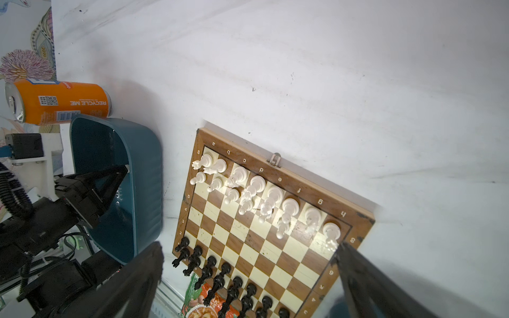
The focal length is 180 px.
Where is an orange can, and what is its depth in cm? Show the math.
Location: (60, 101)
Opposite edges: (56, 123), (59, 82)
Size in pixels = sqrt((59 - 56)**2 + (123 - 82)**2) = 41 px
True size ~ 6.2 cm
Distance = focal length * true size / size in pixels = 180 * 6.2 / 41 = 27.2 cm
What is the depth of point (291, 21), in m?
0.195
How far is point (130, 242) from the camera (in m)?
0.362
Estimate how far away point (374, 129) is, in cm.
18.2
